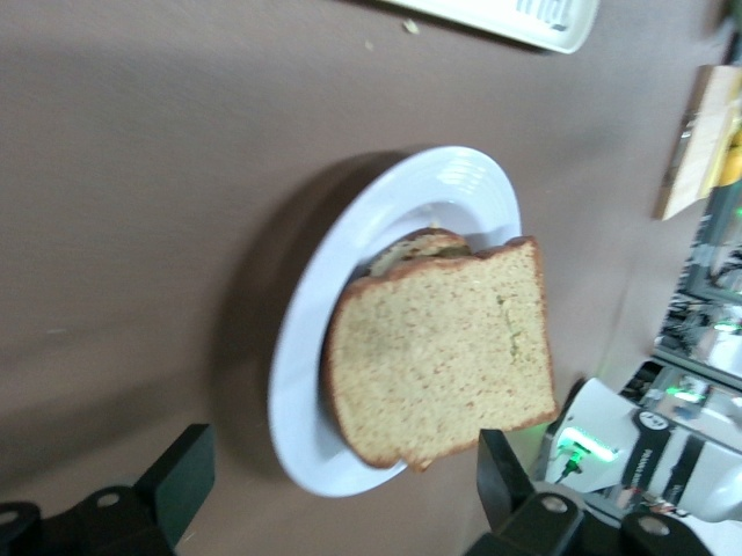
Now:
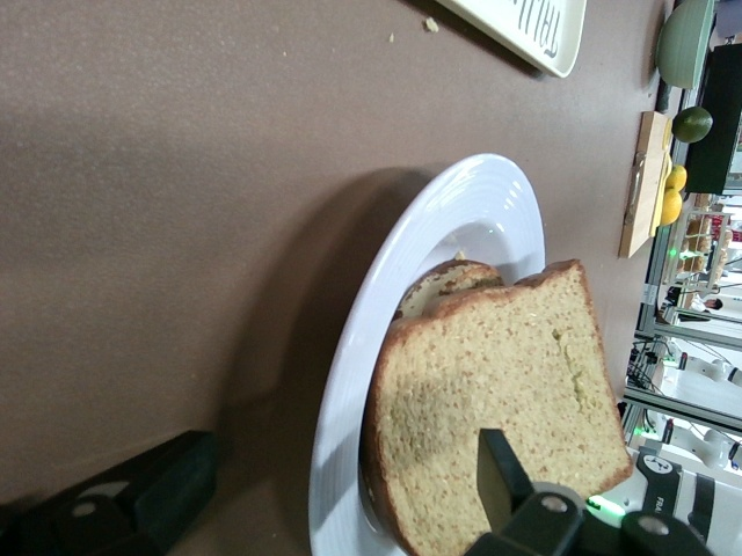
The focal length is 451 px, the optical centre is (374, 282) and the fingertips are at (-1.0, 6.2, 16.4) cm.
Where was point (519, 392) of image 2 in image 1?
[456, 343]
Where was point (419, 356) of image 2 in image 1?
[370, 308]
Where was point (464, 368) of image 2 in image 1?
[408, 321]
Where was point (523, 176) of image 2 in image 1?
[491, 161]
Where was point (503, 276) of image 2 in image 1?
[472, 244]
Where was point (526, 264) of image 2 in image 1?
[499, 234]
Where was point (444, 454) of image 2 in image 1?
[383, 383]
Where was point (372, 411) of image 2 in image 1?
[326, 346]
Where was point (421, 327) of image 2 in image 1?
[374, 286]
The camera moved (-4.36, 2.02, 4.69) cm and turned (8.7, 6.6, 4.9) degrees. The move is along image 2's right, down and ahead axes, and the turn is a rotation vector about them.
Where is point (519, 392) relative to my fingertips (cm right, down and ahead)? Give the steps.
In image 1: (456, 343)
Lens distortion: small
Corrected for the turn = (456, 343) rotated by (-8.7, -6.6, -4.9) degrees = (413, 408)
Disparity in x = 413 - 519 = -106 px
Pixels from centre = 413 - 374 = 39 px
Depth = (focal length × move right - pixels from centre × move ahead) / disparity = (451 × (-4.36) - 39 × 4.69) / (-106) = (-1966.36 - 182.91) / (-106) = -2149.27 / (-106) = 20.3 cm
Right of the camera = (x - centre x) × depth / focal length = (519 - 374) × 20.3 / 451 = 6.5 cm
Down from the camera = (y - centre y) × depth / focal length = (392 - 282) × 20.3 / 451 = 5.0 cm
Offset = (right, down, depth) - fingertips = (6.5, 5.0, 20.3) - (-1.0, 6.2, 16.4) = (7.5, -1.2, 3.9) cm
Between the fingers? no
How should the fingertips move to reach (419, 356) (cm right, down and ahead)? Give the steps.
In image 1: (370, 308)
Lens distortion: small
Corrected for the turn = (370, 308) rotated by (-8.7, -6.6, -4.9) degrees = (322, 381)
Disparity in x = 322 - 419 = -97 px
Pixels from centre = 322 - 374 = -52 px
Depth = (focal length × move right - pixels from centre × move ahead) / disparity = (451 × (-4.36) - (-52) × 4.69) / (-97) = (-1966.36 - (-243.88)) / (-97) = -1722.48 / (-97) = 17.8 cm
Right of the camera = (x - centre x) × depth / focal length = (419 - 374) × 17.8 / 451 = 1.8 cm
Down from the camera = (y - centre y) × depth / focal length = (356 - 282) × 17.8 / 451 = 2.9 cm
Offset = (right, down, depth) - fingertips = (1.8, 2.9, 17.8) - (-1.0, 6.2, 16.4) = (2.8, -3.3, 1.4) cm
Between the fingers? no
